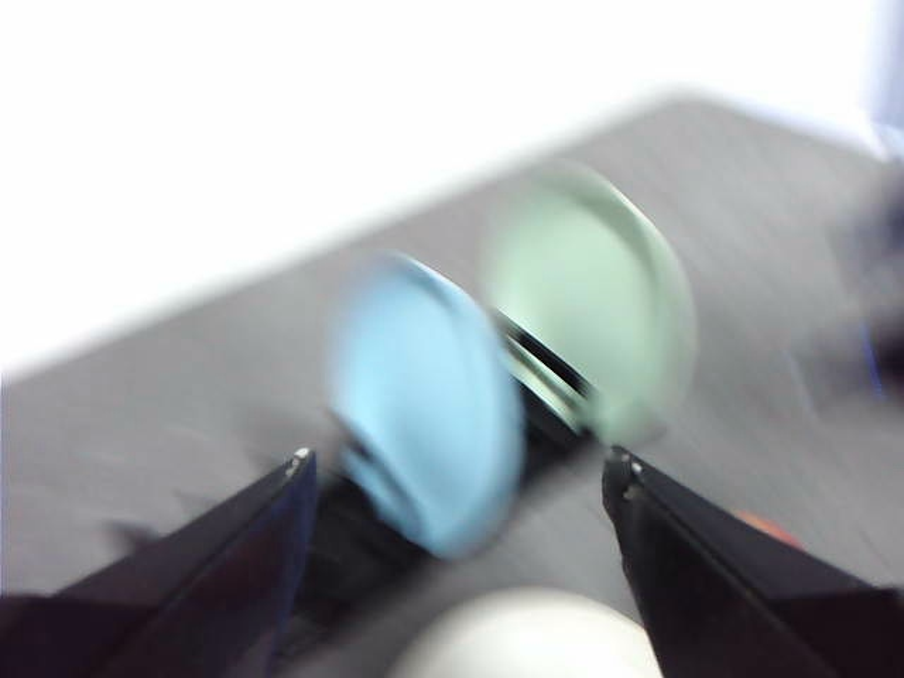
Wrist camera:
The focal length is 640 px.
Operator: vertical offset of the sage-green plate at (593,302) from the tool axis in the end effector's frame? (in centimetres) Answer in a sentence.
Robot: Move the gripper 9.0 centimeters down.
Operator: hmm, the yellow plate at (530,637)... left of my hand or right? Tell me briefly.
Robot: Right!
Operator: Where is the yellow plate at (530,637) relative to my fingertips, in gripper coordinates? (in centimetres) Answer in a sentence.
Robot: Go 4.5 centimeters right, 26.5 centimeters down and 21.8 centimeters forward.
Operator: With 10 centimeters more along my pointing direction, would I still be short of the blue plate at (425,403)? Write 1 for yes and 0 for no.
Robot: 1
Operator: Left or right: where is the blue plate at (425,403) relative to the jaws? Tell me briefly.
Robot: left
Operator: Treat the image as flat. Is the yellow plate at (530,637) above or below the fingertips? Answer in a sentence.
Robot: The yellow plate at (530,637) appears below the fingertips in the image.
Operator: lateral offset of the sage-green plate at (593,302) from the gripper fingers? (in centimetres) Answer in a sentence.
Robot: I'd say 11.1 centimeters right.
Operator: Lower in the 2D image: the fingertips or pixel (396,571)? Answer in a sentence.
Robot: Pixel (396,571) is lower in the 2D image.
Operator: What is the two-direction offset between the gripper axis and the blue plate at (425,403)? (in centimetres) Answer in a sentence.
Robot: In the tool frame, pointing the fingers straight at the blue plate at (425,403) calls for a shift of 3.0 centimeters left and 15.4 centimeters down.
